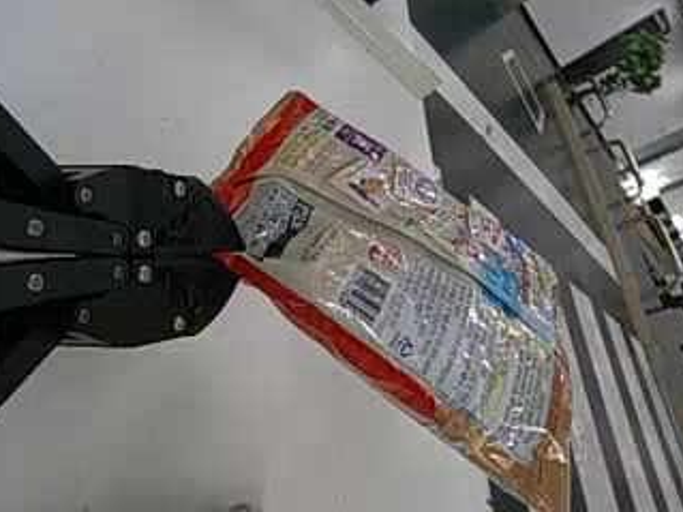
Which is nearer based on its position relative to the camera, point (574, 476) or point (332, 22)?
point (332, 22)

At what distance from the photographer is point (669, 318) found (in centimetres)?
556.9

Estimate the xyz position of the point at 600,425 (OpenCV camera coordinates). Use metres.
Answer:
(1.834, 1.201, 3.134)

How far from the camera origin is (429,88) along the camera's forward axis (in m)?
0.760

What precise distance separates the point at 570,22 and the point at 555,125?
382.9 centimetres

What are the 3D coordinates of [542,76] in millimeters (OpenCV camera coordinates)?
(3561, -3191, 7896)

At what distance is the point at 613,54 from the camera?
9133 mm

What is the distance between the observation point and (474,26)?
513.1 cm

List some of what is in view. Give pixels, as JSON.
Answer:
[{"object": "snack bag", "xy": [403, 296]}]

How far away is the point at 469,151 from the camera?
10.757ft

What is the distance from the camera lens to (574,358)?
3260mm

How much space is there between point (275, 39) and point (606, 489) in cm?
329.3

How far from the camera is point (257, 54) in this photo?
1.585 ft

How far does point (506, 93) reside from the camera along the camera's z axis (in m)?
5.003

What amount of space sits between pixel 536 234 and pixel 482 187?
0.912 metres

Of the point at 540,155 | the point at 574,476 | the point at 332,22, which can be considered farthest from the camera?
the point at 540,155

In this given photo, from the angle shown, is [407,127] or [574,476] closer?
[407,127]

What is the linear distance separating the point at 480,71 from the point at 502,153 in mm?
1100
